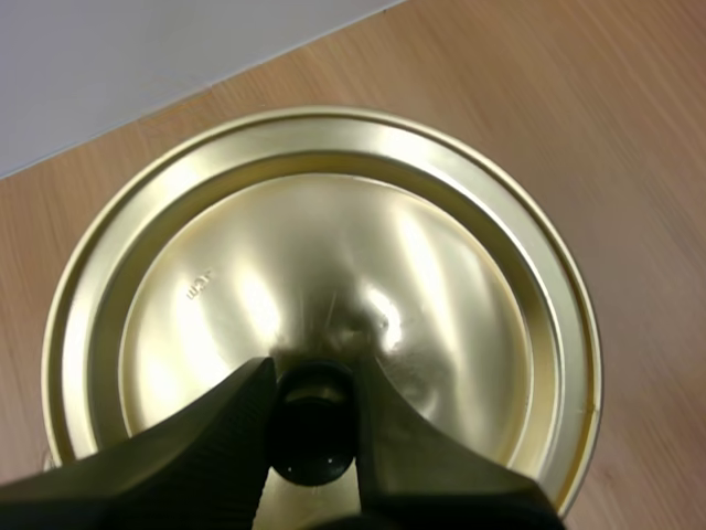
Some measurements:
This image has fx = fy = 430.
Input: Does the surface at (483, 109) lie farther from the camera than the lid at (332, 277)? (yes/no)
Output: Yes.
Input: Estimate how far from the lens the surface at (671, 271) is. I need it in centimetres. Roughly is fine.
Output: The depth is 25 centimetres.
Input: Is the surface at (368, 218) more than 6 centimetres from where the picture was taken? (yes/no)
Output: Yes.
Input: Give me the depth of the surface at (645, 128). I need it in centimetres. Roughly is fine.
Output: Depth: 27 centimetres.
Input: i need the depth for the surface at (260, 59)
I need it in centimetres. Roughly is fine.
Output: I'd say 30 centimetres.
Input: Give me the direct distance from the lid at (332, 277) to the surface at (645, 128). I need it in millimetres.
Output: About 247 millimetres apart.
